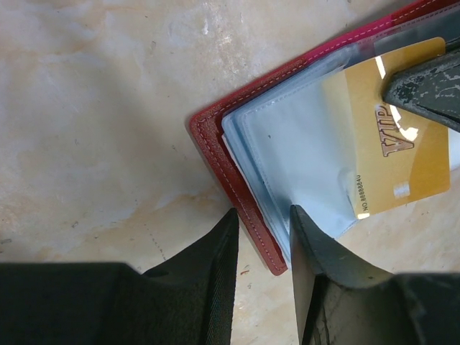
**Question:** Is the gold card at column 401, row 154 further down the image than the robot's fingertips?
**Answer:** No.

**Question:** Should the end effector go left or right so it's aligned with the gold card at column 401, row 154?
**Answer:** right

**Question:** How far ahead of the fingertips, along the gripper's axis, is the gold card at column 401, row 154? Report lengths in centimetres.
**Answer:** It's 2.6 centimetres.

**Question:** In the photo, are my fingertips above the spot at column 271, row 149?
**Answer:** No.

